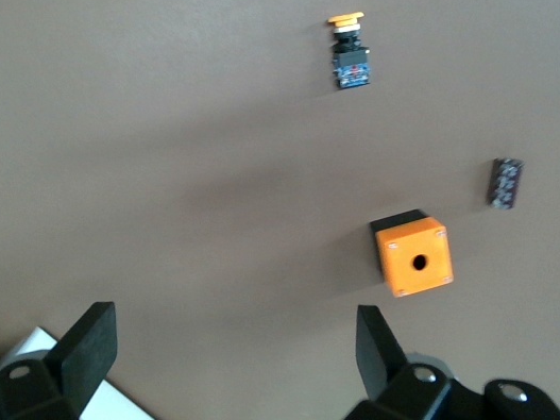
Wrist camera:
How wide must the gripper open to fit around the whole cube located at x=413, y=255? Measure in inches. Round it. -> Around 3 in
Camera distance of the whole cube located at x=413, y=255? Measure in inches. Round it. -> Around 19 in
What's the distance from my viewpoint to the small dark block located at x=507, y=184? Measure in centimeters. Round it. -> Around 52 cm
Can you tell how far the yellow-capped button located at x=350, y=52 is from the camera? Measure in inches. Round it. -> Around 18 in
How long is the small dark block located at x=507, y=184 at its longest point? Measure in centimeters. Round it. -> Around 7 cm
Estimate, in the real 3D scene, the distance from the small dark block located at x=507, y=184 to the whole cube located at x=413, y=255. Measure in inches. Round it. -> Around 6 in
